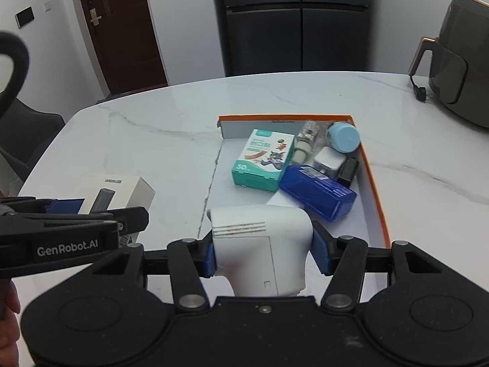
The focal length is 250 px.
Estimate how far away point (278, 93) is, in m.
0.578
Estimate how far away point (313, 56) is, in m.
1.353
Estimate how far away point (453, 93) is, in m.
0.449
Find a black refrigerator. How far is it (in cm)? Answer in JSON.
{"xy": [294, 2], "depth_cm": 113.2}
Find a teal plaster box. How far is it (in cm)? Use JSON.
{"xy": [262, 159], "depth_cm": 36.9}
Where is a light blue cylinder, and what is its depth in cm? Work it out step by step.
Location: (345, 136)
Edge pixels: (327, 138), (360, 138)
Apparent size = 360 - 327 = 33 px
Physical size ≈ 4.9 cm
Distance = focal length · physical size / apparent size = 250 · 4.9 / 33 = 37.1 cm
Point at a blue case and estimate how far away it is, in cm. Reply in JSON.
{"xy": [316, 191], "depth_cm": 29.5}
